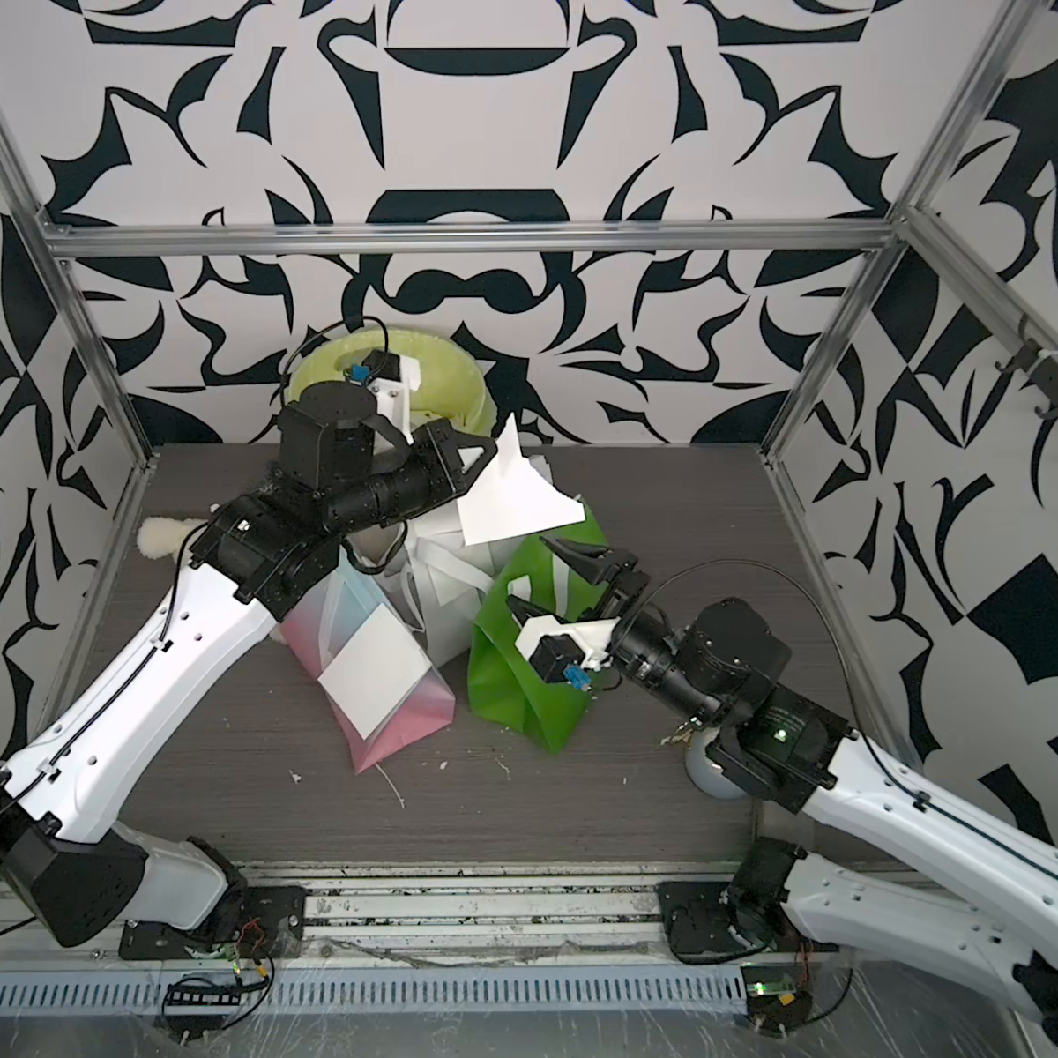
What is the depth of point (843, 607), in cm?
108.6
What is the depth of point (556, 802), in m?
0.838
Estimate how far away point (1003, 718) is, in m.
0.681
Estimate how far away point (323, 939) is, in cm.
74.1
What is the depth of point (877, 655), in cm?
101.7
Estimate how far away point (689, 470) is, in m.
1.274
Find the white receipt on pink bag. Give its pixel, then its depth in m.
(374, 672), 0.783 m
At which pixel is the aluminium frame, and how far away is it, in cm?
(615, 902), 76.7 cm
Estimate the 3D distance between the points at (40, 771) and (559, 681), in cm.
35.6
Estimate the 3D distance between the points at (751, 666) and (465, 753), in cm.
48.5
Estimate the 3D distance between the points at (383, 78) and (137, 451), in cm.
77.9
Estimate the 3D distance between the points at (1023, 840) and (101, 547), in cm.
121.9
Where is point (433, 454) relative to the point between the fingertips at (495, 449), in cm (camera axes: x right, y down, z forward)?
-6.1, 1.3, -8.6
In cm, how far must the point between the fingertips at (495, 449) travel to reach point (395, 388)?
11.7
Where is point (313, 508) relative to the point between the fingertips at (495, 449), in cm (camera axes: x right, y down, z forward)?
-14.9, 5.9, -15.4
